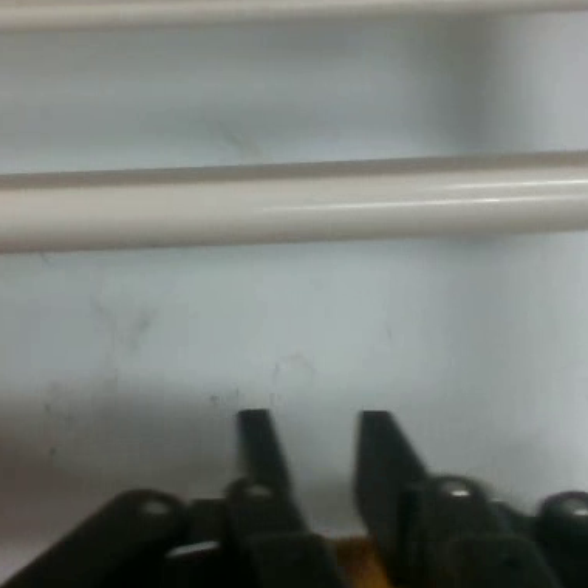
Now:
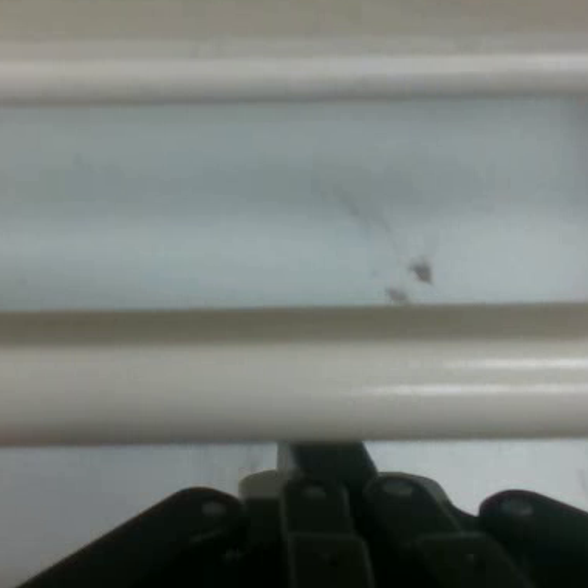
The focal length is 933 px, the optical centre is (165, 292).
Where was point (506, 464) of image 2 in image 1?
[324, 311]
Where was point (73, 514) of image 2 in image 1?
[6, 355]
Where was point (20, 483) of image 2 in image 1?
out of view
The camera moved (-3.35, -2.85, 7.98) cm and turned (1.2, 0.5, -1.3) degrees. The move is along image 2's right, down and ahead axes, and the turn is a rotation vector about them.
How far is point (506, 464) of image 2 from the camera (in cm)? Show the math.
Match in image 1: (324, 311)
Lens distortion: small
Without the rotation = (324, 311) rotated by (-1.2, -0.5, 1.3) degrees = (315, 334)
Parallax in x = 315 − 506 = -191 px
Pixels from centre = 315 − 165 = 150 px
Depth = (focal length × move right − pixels from centre × move ahead) / parallax = (933 × (-3.35) − 150 × 7.98) / (-191) = (-3125.55 − 1197) / (-191) = -4322.55 / (-191) = 22.6 cm
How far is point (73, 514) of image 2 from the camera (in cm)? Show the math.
Match in image 1: (6, 355)
Lens distortion: small
Without the rotation = (6, 355) rotated by (-1.2, -0.5, 1.3) degrees = (-4, 371)
Parallax in y = 371 − 514 = -143 px
Pixels from centre = 371 − 292 = 79 px
Depth = (focal length × move down − pixels from centre × move ahead) / parallax = (933 × (-2.85) − 79 × 7.98) / (-143) = (-2659.05 − 630.42) / (-143) = -3289.47 / (-143) = 23.0 cm
